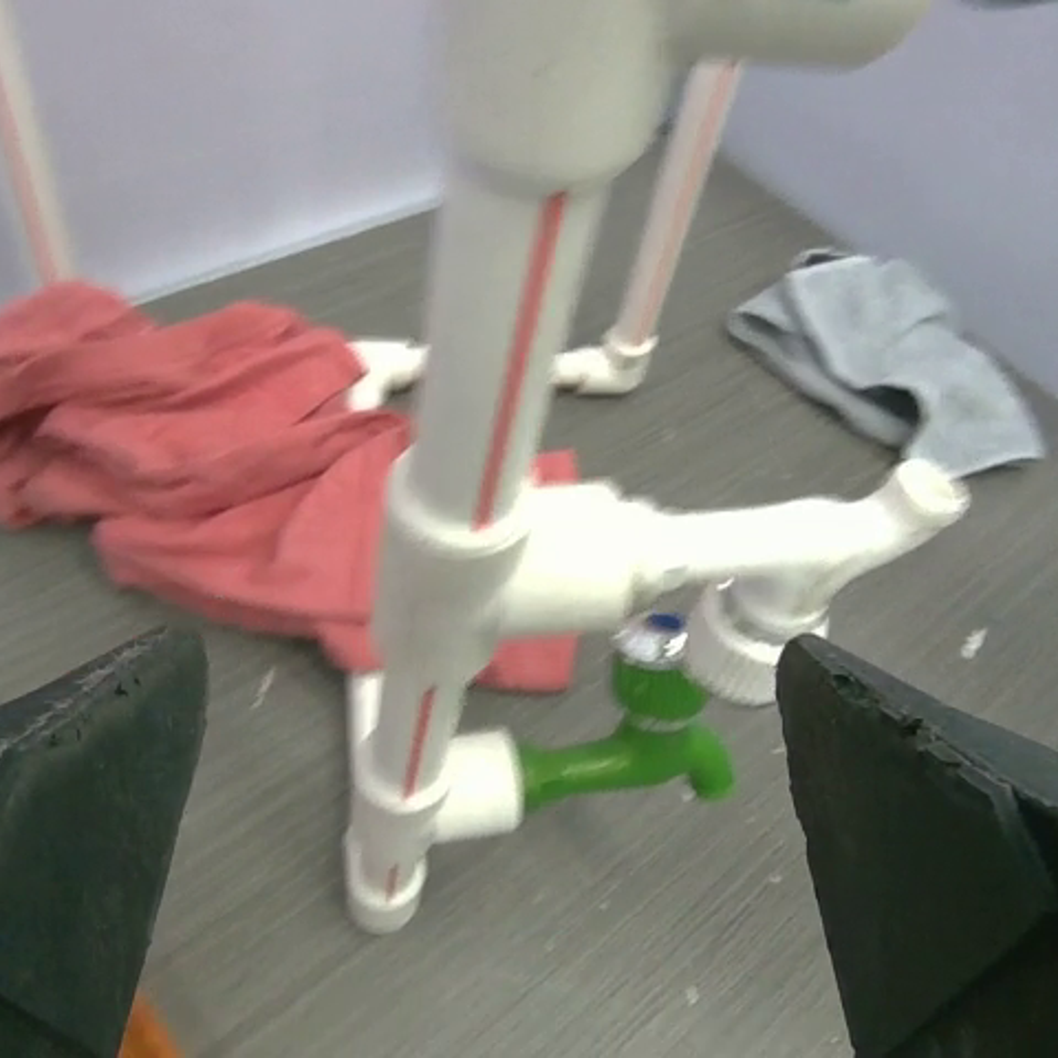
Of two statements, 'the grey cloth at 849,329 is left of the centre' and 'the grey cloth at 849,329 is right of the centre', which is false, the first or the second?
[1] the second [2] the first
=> [2]
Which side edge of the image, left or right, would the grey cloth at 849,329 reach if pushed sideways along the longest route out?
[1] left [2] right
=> [1]
